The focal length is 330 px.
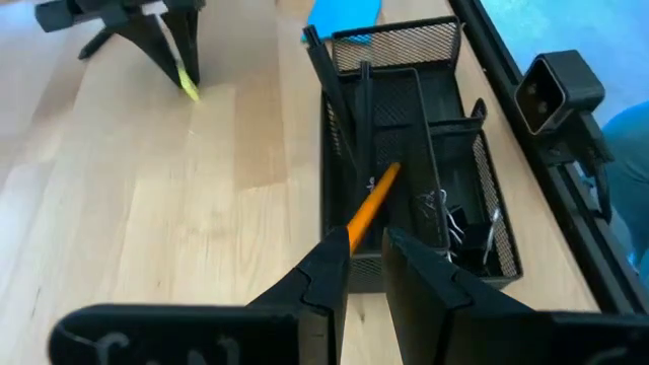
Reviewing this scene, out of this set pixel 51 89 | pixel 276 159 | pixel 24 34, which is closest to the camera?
pixel 276 159

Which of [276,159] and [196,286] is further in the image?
[276,159]

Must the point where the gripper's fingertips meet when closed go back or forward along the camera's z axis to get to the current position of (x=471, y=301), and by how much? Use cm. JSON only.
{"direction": "back", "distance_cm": 4.9}

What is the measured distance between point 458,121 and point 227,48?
27.2cm

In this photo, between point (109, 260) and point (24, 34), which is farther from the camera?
point (24, 34)

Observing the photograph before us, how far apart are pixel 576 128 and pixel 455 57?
12.3cm

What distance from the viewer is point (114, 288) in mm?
251

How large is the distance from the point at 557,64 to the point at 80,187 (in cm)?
40.2

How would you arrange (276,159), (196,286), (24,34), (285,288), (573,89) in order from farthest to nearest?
(24,34) → (276,159) → (196,286) → (573,89) → (285,288)

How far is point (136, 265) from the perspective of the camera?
258mm

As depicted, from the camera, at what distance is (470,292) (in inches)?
2.53

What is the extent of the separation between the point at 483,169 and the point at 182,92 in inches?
11.85

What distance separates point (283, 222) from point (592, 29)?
4.937 ft

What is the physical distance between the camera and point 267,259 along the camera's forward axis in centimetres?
24.7

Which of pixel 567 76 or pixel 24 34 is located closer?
pixel 567 76

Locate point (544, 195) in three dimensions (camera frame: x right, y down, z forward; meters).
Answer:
(0.163, 0.007, 0.244)

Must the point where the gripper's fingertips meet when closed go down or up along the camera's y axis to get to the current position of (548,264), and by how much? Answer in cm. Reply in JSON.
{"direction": "down", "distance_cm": 3.4}

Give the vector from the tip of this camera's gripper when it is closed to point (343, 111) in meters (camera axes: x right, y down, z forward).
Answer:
(-0.001, -0.062, 0.082)

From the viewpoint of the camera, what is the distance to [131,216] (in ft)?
0.919

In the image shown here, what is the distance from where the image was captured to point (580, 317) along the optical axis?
3.5 centimetres

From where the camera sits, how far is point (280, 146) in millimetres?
295

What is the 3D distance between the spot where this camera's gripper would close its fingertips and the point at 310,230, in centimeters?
14.6

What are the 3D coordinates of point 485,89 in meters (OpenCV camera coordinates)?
(0.143, -0.087, 0.296)

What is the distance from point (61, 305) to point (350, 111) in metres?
0.263

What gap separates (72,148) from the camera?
327 mm

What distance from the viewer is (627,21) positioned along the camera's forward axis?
46.97 inches

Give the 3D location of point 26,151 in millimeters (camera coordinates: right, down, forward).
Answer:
(-309, -35, 334)
